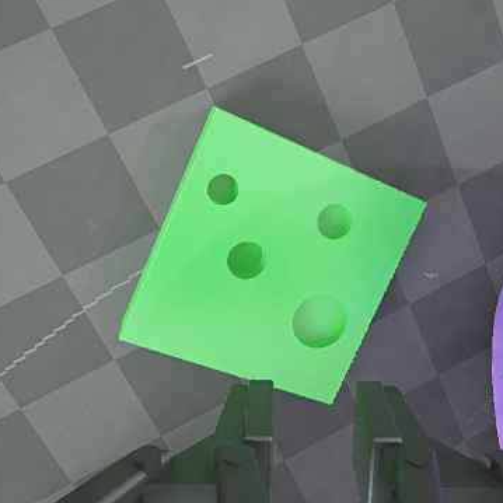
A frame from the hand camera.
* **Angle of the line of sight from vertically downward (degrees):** 18 degrees
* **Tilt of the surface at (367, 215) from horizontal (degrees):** 0 degrees
